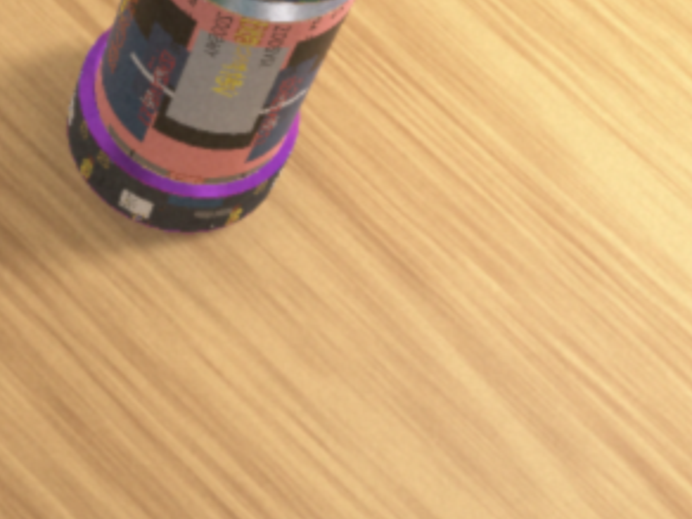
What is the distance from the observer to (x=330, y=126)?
2.702ft

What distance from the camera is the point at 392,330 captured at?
30.91 inches

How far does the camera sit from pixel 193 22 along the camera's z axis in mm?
669

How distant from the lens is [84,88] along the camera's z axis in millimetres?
759

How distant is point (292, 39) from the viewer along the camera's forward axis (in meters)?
0.672

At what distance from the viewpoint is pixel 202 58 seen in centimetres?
68.1

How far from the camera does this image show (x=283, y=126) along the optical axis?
734mm
